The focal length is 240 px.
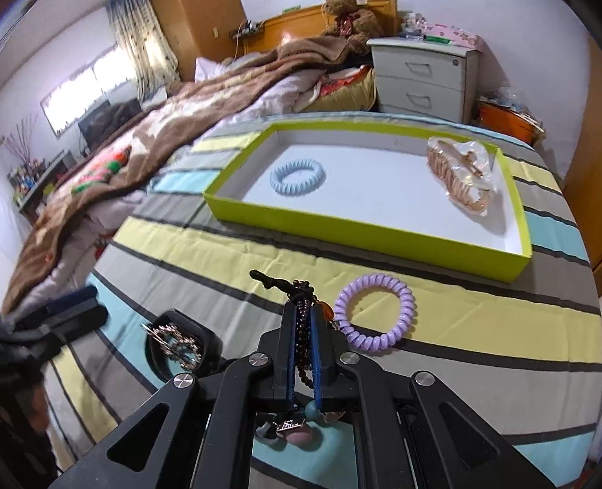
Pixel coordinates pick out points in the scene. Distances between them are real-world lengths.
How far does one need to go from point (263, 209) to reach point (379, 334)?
0.124 meters

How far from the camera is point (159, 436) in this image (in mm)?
40

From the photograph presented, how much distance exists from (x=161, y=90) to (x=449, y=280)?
2817 mm

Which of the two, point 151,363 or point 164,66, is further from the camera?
point 164,66

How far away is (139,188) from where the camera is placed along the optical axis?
0.505 m

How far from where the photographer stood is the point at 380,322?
5.58 inches

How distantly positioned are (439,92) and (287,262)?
36.48 inches

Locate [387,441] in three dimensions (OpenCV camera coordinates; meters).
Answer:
(0.021, 0.048, 0.042)

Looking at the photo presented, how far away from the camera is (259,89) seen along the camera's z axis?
75.8 cm

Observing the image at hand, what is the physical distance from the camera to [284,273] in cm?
18.1

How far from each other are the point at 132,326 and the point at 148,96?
2772mm

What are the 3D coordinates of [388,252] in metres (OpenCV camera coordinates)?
(0.063, 0.006, 0.167)

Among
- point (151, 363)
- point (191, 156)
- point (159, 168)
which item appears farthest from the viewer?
point (159, 168)

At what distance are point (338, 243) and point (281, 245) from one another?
0.154 ft

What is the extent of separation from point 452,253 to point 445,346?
0.060 metres

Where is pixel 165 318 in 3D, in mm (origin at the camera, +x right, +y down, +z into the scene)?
(-105, 57, 160)

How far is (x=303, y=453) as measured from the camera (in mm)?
99

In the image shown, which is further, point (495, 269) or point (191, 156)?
point (191, 156)

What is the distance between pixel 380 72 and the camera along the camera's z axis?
77.3 centimetres

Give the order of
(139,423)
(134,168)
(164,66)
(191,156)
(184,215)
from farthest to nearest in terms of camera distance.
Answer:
(164,66)
(134,168)
(191,156)
(184,215)
(139,423)

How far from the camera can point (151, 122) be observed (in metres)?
0.899

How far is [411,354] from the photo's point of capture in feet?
0.406
